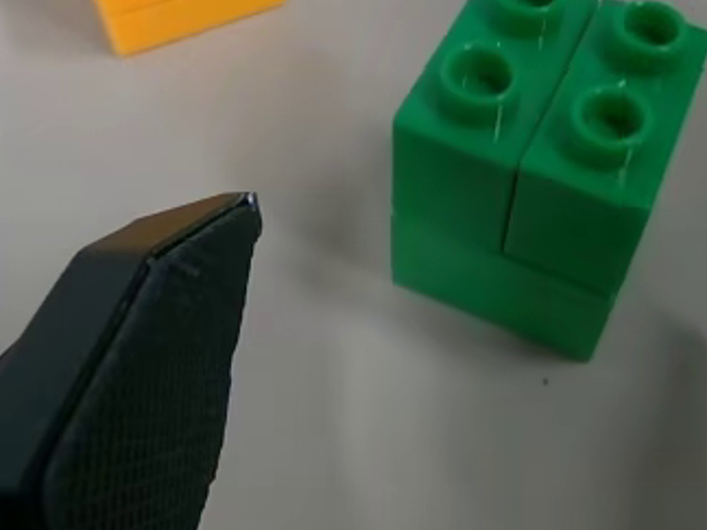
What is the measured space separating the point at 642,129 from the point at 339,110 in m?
0.07

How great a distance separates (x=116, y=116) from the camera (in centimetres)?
15.5

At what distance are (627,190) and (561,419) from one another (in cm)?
3.9

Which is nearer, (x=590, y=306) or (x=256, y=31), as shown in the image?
(x=590, y=306)

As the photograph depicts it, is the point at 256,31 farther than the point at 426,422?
Yes

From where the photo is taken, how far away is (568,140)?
9.5 cm

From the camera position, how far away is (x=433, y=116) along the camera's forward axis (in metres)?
0.10

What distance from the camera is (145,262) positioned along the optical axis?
0.251 feet

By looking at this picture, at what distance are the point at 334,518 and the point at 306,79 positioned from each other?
0.08 metres

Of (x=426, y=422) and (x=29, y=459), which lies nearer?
(x=29, y=459)

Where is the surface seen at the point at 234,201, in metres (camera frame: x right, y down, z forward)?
(-0.013, -0.007, 0.101)

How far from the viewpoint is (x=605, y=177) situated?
94 mm

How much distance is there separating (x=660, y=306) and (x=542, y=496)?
0.111 feet

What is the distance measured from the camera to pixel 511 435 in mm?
117

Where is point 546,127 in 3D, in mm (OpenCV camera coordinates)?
(23, -16, 98)

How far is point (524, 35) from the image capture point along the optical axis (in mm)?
105

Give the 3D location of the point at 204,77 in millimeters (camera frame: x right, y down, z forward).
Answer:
(-27, -34, 157)

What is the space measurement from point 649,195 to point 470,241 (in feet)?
0.09

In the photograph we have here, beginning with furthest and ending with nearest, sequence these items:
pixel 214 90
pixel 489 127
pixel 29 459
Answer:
pixel 214 90
pixel 489 127
pixel 29 459

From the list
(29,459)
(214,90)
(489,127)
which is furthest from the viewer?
(214,90)

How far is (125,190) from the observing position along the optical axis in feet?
0.48

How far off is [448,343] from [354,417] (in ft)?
0.06

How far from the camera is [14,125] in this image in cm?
15.5
